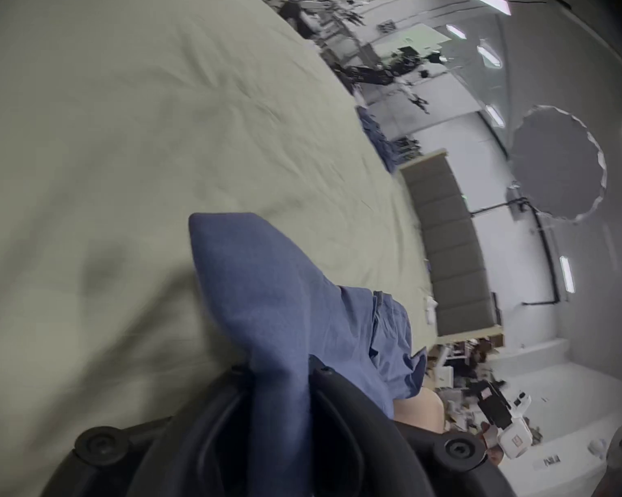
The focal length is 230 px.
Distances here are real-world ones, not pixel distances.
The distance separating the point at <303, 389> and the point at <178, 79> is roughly 22 cm.
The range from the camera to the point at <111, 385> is 6 cm.
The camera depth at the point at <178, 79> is 13 cm.
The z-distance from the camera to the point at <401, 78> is 207 cm.
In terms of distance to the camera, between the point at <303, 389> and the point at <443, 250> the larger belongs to the point at <443, 250>.
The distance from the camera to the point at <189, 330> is 11 cm.
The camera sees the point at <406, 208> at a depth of 104 cm.
